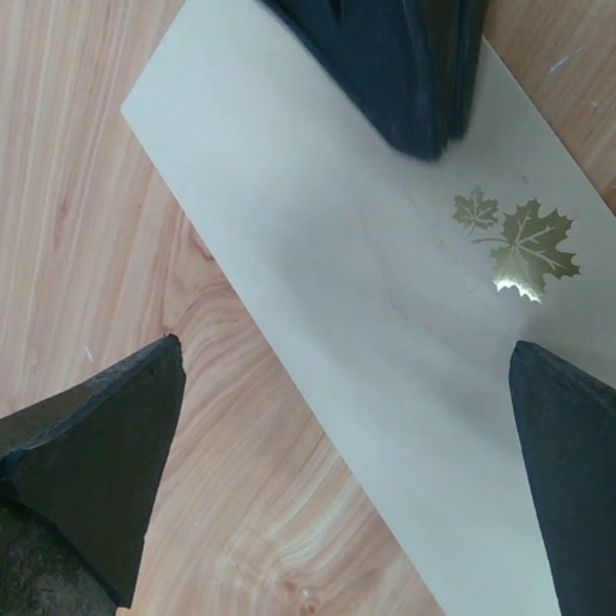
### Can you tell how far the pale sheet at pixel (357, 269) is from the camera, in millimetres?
174 millimeters

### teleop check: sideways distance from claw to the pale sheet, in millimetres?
2 millimeters right

